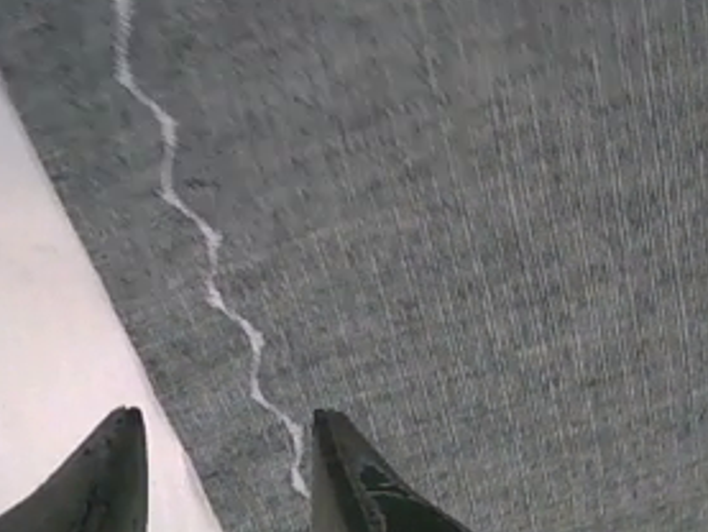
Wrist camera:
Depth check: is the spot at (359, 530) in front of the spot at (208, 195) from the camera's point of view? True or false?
True
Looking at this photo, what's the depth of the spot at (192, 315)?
183mm
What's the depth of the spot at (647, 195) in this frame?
183mm
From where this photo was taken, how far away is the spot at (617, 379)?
199mm
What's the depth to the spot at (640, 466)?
208mm
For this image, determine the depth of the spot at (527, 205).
181mm
